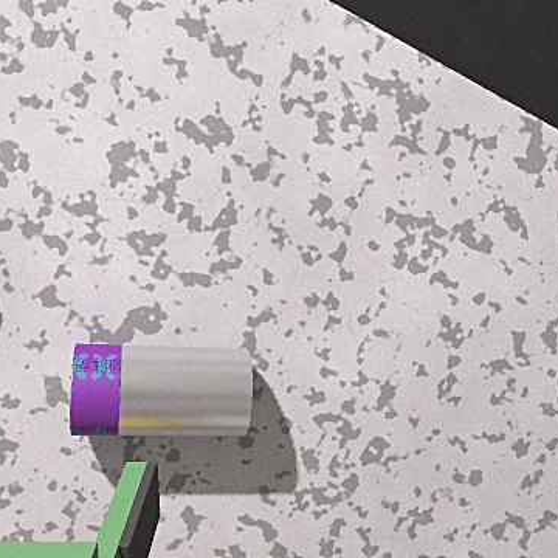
Prompt: Give me the in-plane correction for aiming the gripper at the surface at x=109, y=27. I need it in cm.
Response: left: 6.7 cm; up: 6.6 cm

Prompt: In 3D, how far are the fingertips from the battery (cm)?
Response: 11.6 cm

Prompt: How far forward of the tool tip is the surface at x=442, y=299, along the tool axis (cm)?
Response: 14.7 cm

